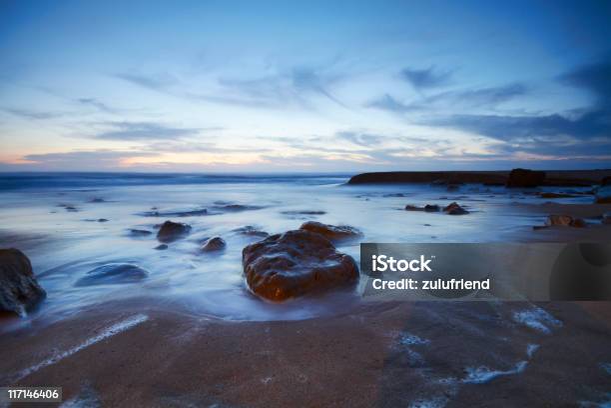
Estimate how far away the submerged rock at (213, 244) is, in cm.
455.9
